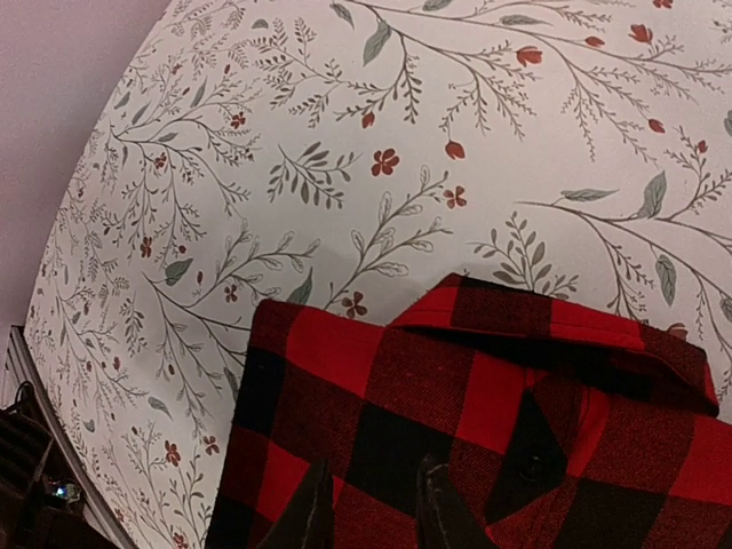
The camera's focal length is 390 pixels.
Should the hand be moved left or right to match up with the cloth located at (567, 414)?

Right

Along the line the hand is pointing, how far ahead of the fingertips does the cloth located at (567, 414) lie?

2.9 cm

